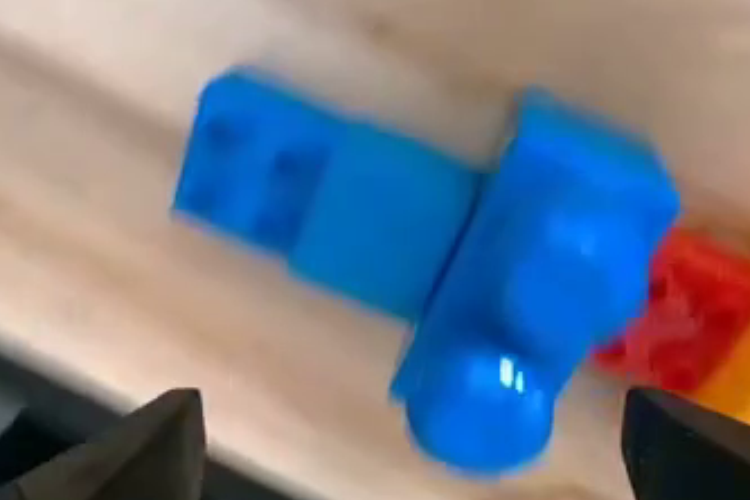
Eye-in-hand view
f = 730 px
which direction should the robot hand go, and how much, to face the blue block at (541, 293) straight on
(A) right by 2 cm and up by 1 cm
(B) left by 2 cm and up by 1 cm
A
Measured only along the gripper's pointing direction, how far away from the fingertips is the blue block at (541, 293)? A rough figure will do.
2 cm
